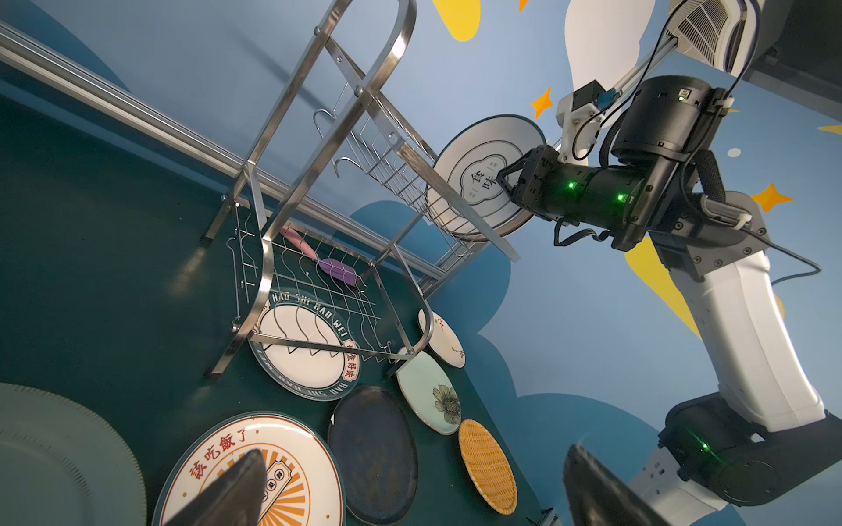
Vertically, in the tool's frame, how far is it from the tool tip's line to the steel dish rack at (400,36)?
a) up by 157 millimeters
b) down by 157 millimeters
a
How far forward, along the gripper's axis, is the steel dish rack at (400,36) from the tips of the jaws?
a) 511 millimeters
b) 1039 millimeters
c) 252 millimeters
c
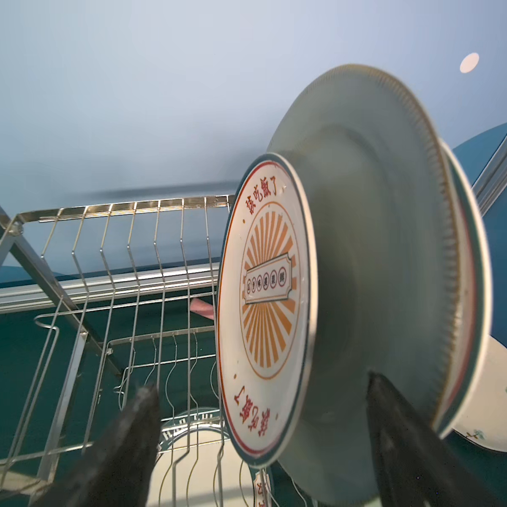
How far forward, along the gripper's axis, is the sunburst plate at (264,298) from the tips of the jaws?
a) 224 millimeters
b) 130 millimeters
c) 44 millimeters
d) 76 millimeters
d
